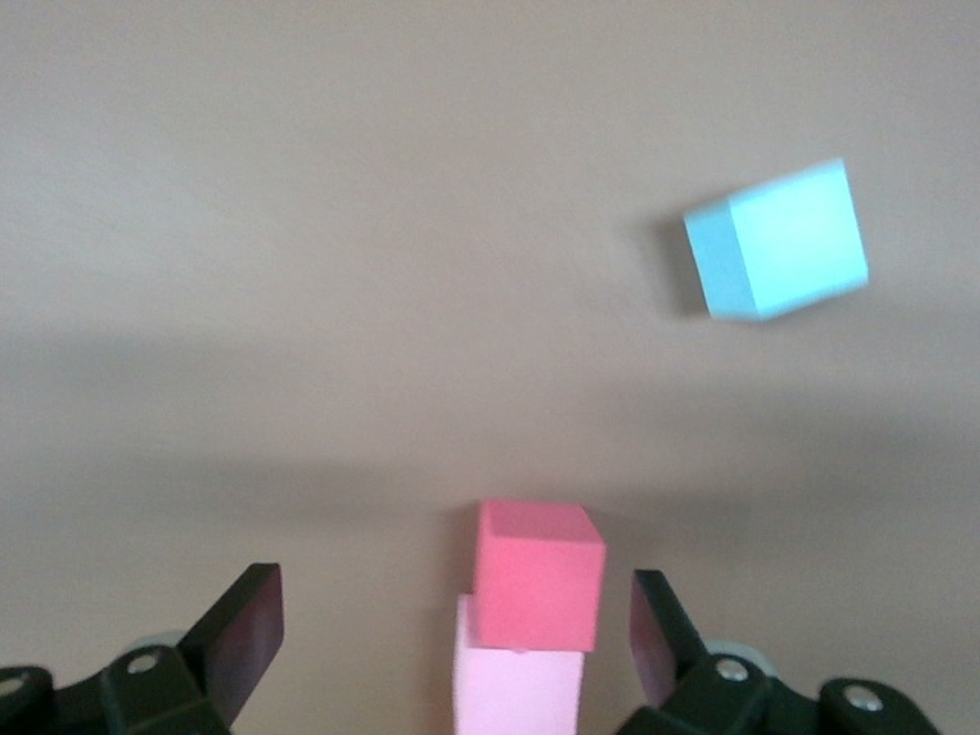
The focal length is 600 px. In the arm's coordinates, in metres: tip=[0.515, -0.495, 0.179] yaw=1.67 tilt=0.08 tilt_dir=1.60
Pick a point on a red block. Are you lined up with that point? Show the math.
Red block: pixel (535, 574)
Spot straight below the gripper: (451, 453)
Gap right in the picture ≈ 0.038 m
Gap up in the picture ≈ -0.045 m
Picture right, in the arm's axes = (cos(yaw), sin(yaw)) = (cos(1.67), sin(1.67)) = (-0.099, 0.995)
Picture up, in the arm's axes = (-sin(yaw), cos(yaw)) = (-0.995, -0.099)
Move = gap right × picture right + gap up × picture up = 0.038 × (-0.099, 0.995) + (-0.045) × (-0.995, -0.099) = (0.041, 0.042) m
New position = tip + move = (0.515, -0.495) + (0.041, 0.042) = (0.556, -0.453) m
Length of the move = √(0.041² + 0.042²) = 0.059 m
Lined up (within 0.02 m)? 0.059 ≥ 0.02, so no
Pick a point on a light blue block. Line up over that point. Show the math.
Light blue block: pixel (777, 242)
Spot straight below the gripper: (451, 453)
Gap right in the picture ≈ 0.159 m
Gap up in the picture ≈ 0.112 m
Picture right, in the arm's axes = (cos(yaw), sin(yaw)) = (cos(1.67), sin(1.67)) = (-0.099, 0.995)
Picture up, in the arm's axes = (-sin(yaw), cos(yaw)) = (-0.995, -0.099)
Move = gap right × picture right + gap up × picture up = 0.159 × (-0.099, 0.995) + 0.112 × (-0.995, -0.099) = (-0.127, 0.147) m
New position = tip + move = (0.515, -0.495) + (-0.127, 0.147) = (0.388, -0.348) m
Length of the move = √((-0.127)² + 0.147²) = 0.194 m
Lined up before moving (within 0.02 m)? 0.194 ≥ 0.02, so no
